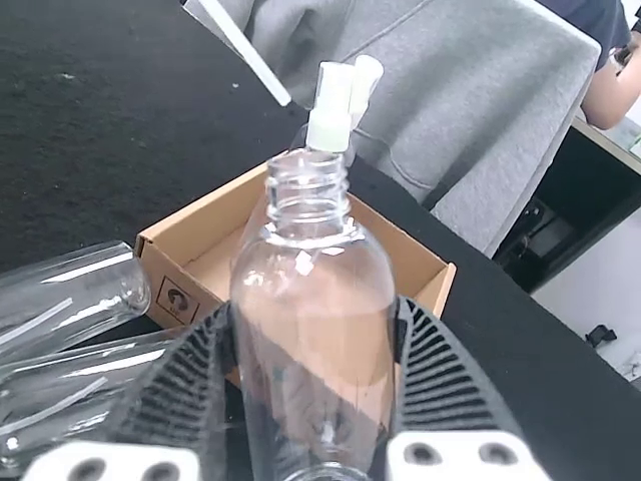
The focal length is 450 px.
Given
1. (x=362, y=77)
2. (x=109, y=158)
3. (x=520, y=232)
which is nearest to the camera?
(x=362, y=77)

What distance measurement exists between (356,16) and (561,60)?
0.666ft

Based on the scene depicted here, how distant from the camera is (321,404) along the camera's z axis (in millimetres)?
110

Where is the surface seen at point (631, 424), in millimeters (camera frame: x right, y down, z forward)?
(264, 156, 379)

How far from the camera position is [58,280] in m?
0.23

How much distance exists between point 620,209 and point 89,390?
0.85m

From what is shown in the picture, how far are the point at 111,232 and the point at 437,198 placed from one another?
0.34 m

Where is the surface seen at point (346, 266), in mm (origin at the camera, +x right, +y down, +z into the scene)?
(7, 7, 108)

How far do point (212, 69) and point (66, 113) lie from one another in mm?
176

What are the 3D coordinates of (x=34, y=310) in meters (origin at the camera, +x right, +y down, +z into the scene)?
(-0.136, 0.035, 0.221)

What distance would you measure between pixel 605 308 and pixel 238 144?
77.6 cm

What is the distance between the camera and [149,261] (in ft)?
0.68

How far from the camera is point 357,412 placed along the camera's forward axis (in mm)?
113

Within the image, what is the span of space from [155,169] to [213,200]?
115 millimetres

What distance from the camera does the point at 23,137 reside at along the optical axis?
11.87 inches

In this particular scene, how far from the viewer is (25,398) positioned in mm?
195

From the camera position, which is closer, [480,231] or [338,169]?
[338,169]

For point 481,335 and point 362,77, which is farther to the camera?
point 481,335

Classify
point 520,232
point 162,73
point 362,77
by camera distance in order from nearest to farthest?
point 362,77
point 162,73
point 520,232

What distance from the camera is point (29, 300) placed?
222 millimetres

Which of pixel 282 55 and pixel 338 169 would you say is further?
pixel 282 55

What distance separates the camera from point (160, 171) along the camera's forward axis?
1.099 ft

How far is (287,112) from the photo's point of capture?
1.562 feet
